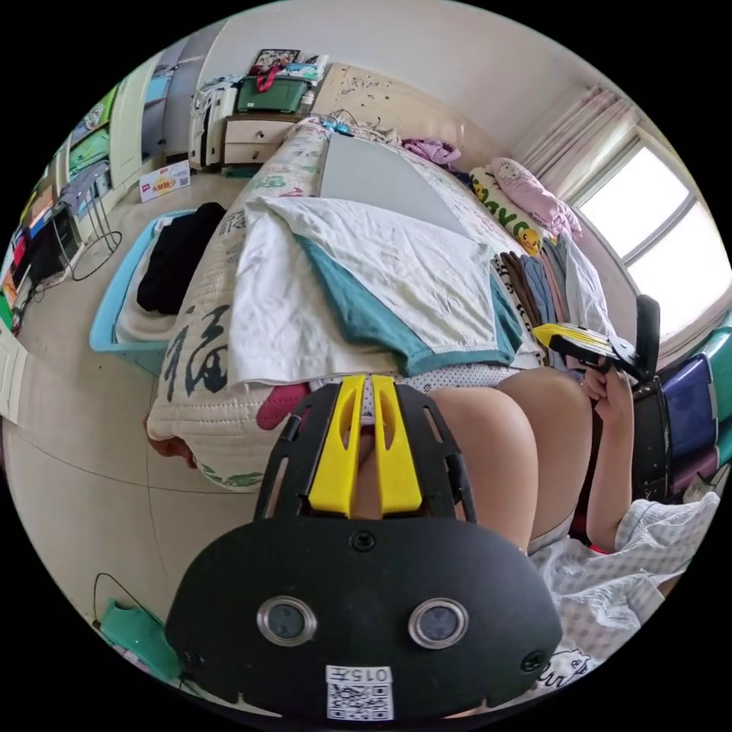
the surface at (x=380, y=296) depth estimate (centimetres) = 27
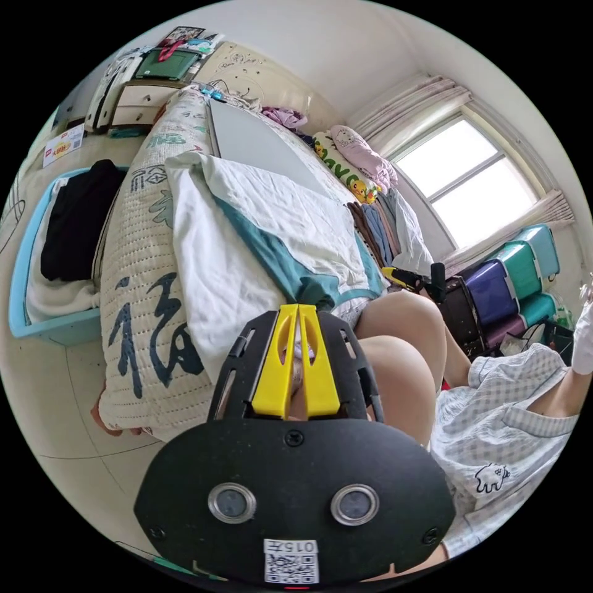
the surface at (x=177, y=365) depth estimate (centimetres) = 13
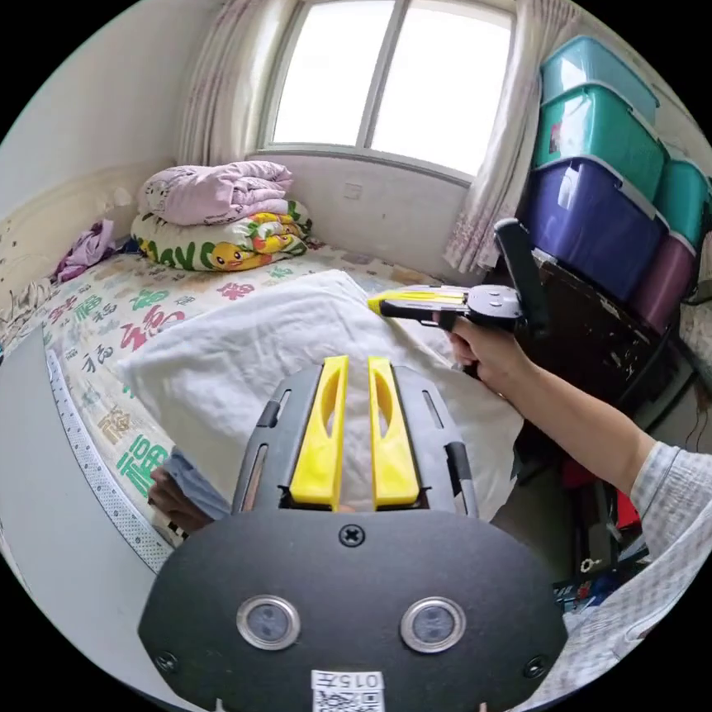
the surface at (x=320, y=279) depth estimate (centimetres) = 28
